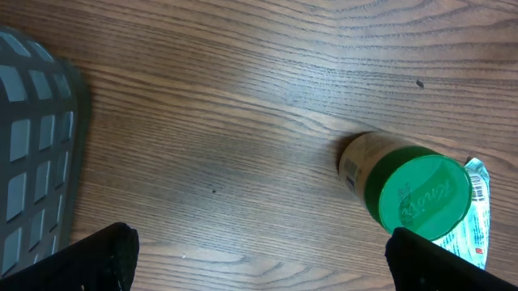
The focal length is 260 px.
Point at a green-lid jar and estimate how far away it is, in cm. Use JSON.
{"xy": [409, 183], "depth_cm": 17.5}
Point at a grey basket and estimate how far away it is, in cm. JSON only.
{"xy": [40, 92], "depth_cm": 15.5}
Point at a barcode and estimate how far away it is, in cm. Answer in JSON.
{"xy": [479, 185], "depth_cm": 25.5}
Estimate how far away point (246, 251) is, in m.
0.274
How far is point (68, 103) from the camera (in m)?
0.184
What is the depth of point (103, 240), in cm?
8.0
